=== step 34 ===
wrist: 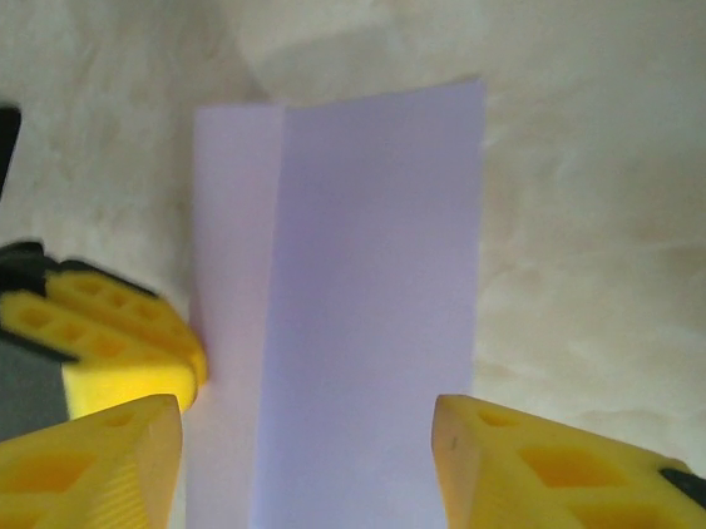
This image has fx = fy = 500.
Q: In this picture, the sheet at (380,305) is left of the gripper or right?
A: Right
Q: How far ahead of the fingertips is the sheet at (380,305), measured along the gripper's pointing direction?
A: 2.8 inches
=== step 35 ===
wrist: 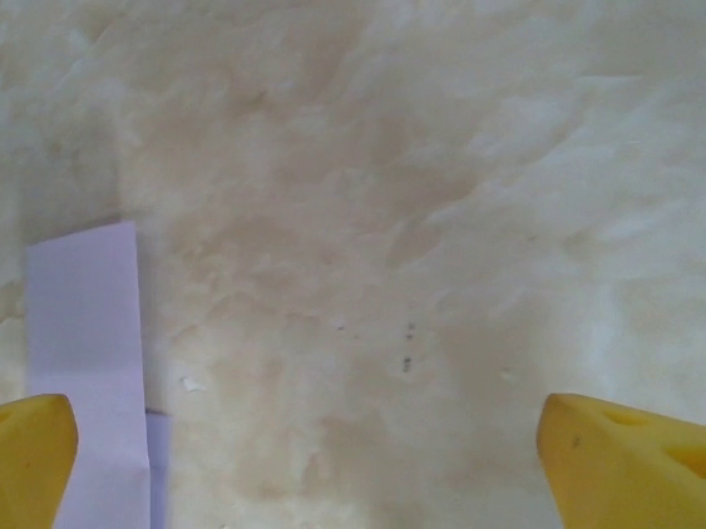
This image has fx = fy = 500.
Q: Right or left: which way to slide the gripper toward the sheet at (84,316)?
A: Left
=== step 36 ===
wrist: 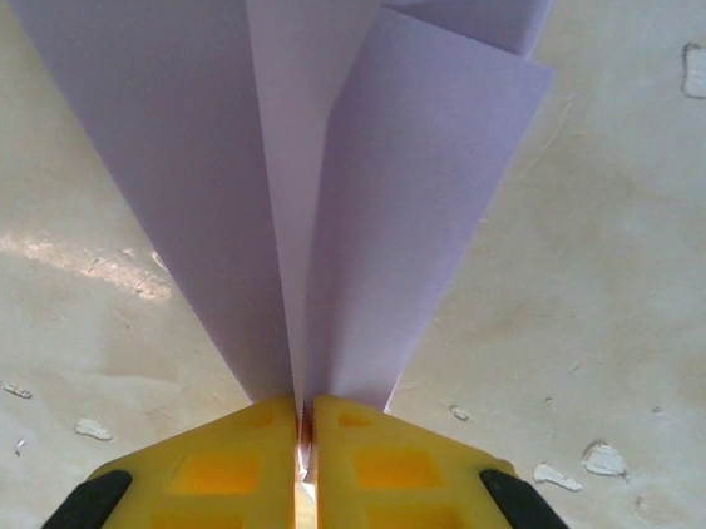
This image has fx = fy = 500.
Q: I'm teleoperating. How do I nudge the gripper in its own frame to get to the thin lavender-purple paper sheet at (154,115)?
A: 1.0 inches left, 2.2 inches up, 0.5 inches forward
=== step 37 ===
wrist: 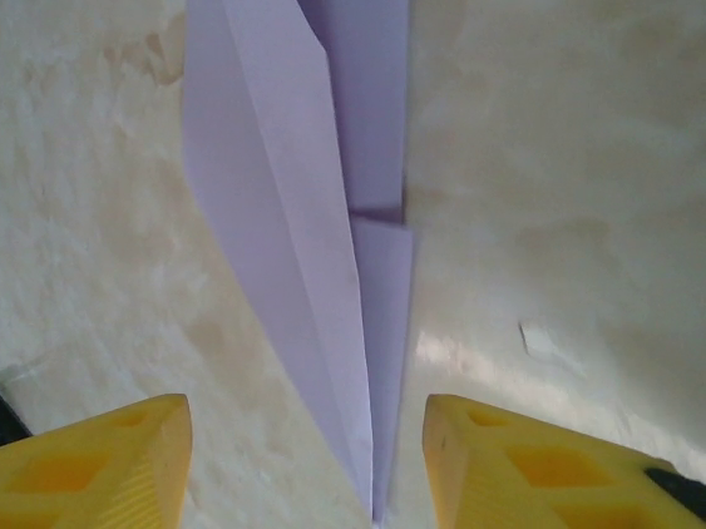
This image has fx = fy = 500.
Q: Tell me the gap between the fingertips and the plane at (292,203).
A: 3.2 inches
